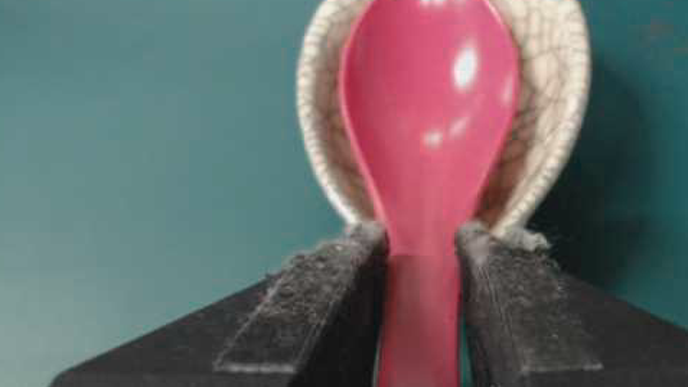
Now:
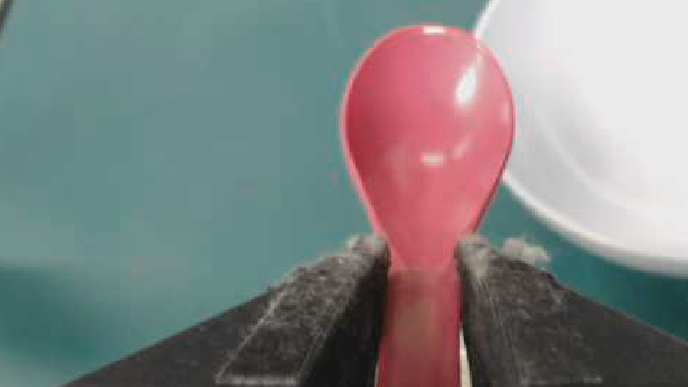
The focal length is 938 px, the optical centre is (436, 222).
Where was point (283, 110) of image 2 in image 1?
out of view
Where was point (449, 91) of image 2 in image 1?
moved
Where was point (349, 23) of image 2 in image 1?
out of view
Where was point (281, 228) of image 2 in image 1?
out of view
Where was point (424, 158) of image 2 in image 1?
moved
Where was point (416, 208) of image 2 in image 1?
moved
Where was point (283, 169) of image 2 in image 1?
out of view
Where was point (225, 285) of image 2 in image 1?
out of view
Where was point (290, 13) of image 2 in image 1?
out of view
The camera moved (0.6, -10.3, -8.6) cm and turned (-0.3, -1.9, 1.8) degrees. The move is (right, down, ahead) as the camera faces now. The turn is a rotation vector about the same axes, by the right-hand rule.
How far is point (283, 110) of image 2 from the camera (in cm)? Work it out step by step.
In image 1: out of view, so can't triangulate
Estimated depth: about 40.7 cm
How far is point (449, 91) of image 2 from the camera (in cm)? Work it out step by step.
In image 1: it moved, so can't triangulate
Estimated depth: about 19.8 cm
